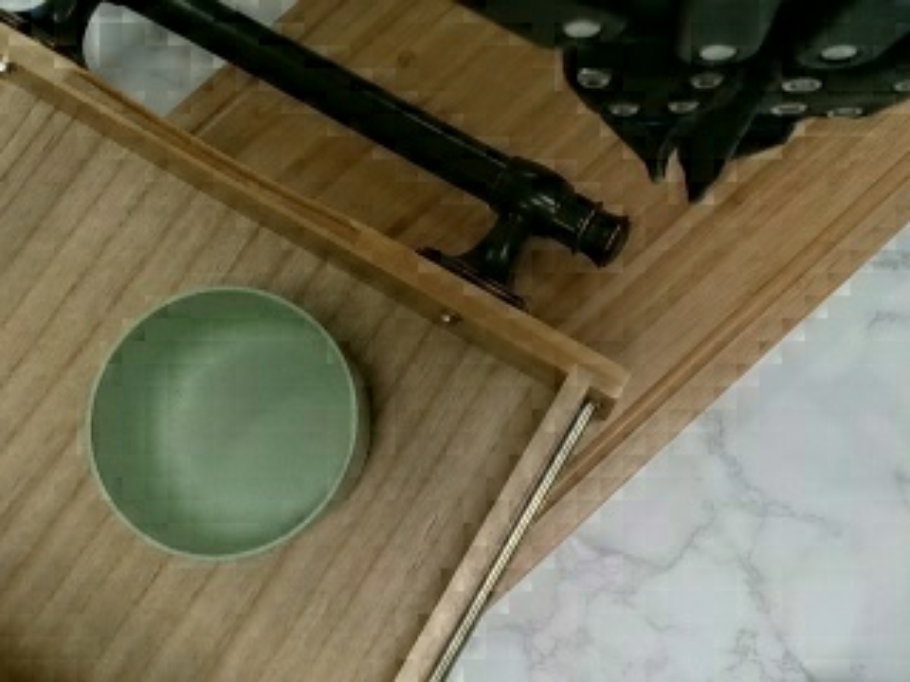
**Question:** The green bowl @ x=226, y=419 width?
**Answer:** Somewhere near 4.5 in.

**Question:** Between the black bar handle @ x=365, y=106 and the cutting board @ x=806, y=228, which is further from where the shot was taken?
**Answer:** It's the cutting board.

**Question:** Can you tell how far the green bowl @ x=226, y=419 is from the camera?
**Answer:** It's about 16.3 in away.

